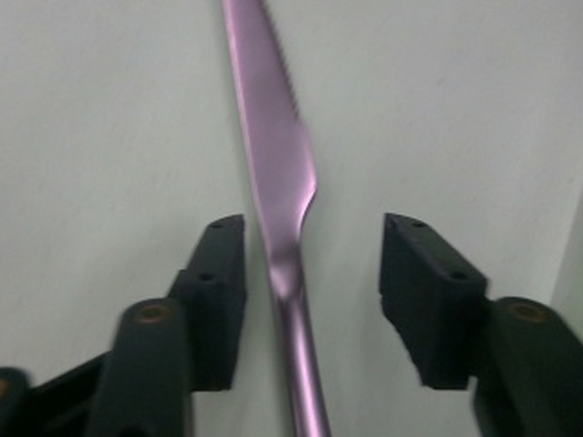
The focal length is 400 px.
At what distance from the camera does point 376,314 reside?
0.138 meters

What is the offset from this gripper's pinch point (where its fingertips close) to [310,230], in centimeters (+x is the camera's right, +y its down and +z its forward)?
(-0.1, -0.2, 2.4)

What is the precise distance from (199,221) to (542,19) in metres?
0.162

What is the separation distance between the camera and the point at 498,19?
161 millimetres

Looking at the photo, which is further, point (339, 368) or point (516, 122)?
point (516, 122)

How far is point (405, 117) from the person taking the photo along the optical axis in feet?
0.487

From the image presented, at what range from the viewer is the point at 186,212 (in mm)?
130

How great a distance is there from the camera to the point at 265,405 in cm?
12.8

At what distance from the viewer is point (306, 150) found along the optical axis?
0.413 ft

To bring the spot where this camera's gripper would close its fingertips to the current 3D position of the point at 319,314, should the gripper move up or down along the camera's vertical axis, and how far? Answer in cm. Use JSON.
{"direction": "down", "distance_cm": 2.6}

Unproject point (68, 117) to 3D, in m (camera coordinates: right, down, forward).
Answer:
(-0.073, -0.033, 0.126)

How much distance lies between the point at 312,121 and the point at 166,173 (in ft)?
0.178

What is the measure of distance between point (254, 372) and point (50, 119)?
0.348 ft

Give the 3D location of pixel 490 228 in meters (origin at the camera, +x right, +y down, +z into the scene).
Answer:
(0.075, 0.004, 0.150)

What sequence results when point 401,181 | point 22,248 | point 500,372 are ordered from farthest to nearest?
1. point 401,181
2. point 22,248
3. point 500,372

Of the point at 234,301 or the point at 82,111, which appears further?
the point at 82,111

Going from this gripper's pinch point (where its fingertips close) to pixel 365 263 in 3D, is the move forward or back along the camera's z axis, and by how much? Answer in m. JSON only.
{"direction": "forward", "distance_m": 0.027}

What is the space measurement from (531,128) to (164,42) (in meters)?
0.143

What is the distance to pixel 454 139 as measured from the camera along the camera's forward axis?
0.151 metres

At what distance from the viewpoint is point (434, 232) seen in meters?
0.091

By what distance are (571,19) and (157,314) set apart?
200 mm

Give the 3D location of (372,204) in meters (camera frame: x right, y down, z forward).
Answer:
(0.029, -0.005, 0.142)

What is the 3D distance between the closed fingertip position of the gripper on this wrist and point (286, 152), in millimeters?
29

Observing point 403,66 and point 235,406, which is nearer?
point 235,406

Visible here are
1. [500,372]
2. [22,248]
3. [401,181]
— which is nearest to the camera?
[500,372]

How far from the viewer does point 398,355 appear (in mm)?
138
